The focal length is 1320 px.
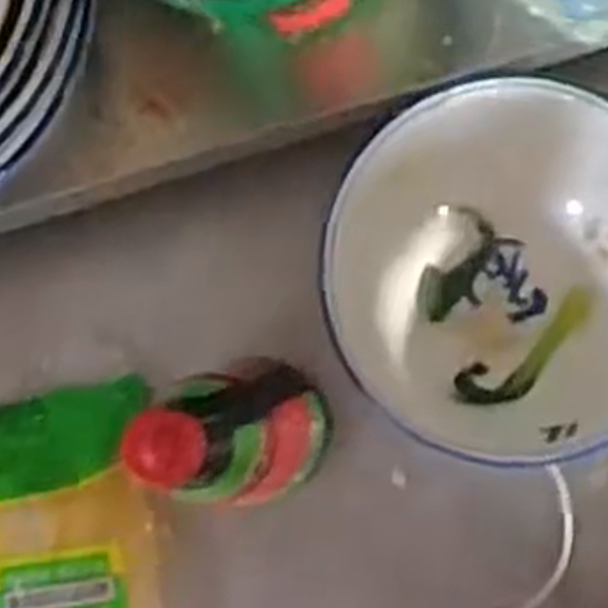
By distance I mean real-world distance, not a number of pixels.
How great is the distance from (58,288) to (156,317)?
0.180 feet

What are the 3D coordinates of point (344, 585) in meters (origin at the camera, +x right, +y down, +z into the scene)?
(0.021, 0.148, 0.699)

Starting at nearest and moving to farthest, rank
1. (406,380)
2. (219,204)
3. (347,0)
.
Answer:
1. (347,0)
2. (406,380)
3. (219,204)

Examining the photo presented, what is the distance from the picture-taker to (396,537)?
0.69 m

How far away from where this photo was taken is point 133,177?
64.5cm

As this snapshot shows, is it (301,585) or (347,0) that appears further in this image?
(301,585)

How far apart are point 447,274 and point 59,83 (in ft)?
0.76

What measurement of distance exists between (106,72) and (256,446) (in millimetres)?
196

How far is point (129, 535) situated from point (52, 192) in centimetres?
18.8

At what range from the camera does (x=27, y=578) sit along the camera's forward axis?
68.9 cm

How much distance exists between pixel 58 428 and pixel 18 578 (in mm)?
79

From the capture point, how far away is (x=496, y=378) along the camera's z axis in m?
0.67

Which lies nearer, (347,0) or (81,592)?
(347,0)

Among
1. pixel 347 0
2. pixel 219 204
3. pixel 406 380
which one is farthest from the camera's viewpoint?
pixel 219 204

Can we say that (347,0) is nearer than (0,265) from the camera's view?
Yes

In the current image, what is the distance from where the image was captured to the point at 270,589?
2.312ft

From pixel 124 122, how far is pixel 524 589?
31.3 cm

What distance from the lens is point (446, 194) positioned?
0.69 meters

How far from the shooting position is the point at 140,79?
64.2 cm

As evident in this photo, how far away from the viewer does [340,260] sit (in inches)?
25.15

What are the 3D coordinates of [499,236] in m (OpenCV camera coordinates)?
(0.103, -0.035, 0.688)

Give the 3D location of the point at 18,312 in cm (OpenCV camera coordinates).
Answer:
(-15.5, 0.4, 73.1)

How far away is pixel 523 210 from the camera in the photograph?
0.69 metres
